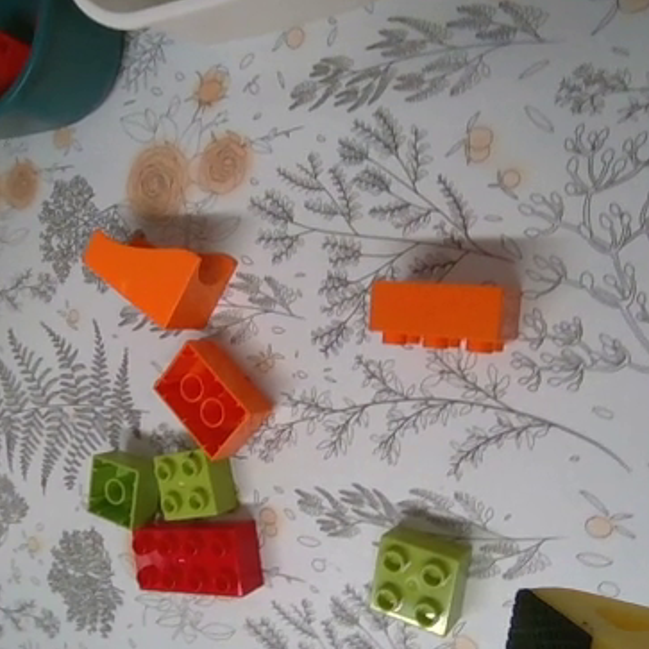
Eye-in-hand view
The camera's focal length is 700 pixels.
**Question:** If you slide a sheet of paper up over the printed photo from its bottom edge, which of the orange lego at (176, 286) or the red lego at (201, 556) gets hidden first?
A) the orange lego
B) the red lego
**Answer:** B

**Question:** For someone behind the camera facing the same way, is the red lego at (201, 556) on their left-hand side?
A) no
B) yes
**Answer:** B

